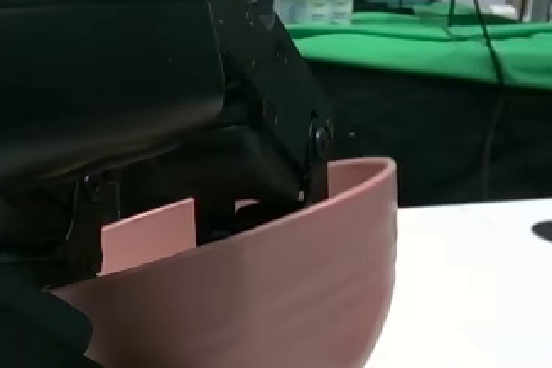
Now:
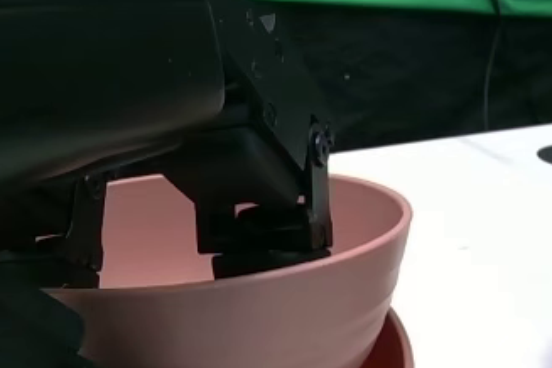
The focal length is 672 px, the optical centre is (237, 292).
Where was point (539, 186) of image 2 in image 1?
[531, 262]
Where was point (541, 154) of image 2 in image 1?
[534, 229]
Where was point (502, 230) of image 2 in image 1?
[493, 304]
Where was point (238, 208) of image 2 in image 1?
moved
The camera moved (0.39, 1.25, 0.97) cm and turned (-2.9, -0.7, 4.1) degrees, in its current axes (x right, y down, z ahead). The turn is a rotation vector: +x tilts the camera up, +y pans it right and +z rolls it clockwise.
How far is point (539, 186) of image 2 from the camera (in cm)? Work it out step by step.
In image 1: (531, 262)
Lens distortion: small
Without the rotation = (531, 262) rotated by (2.9, 0.7, -4.1) degrees = (538, 206)
Parallax in y = 206 - 186 = 20 px
Pixels from centre = 206 - 292 = -86 px
Depth = (focal length * move down - pixels from centre * move ahead) / parallax = (672 * 1.25 - (-86) * 0.97) / 20 = (840 - (-83.42)) / 20 = 923.42 / 20 = 46.2 cm
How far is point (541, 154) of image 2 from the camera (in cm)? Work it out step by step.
In image 1: (534, 229)
Lens distortion: small
Without the rotation = (534, 229) rotated by (2.9, 0.7, -4.1) degrees = (539, 172)
Parallax in y = 172 - 154 = 18 px
Pixels from centre = 172 - 292 = -120 px
Depth = (focal length * move down - pixels from centre * move ahead) / parallax = (672 * 1.25 - (-120) * 0.97) / 18 = (840 - (-116.4)) / 18 = 956.4 / 18 = 53.1 cm
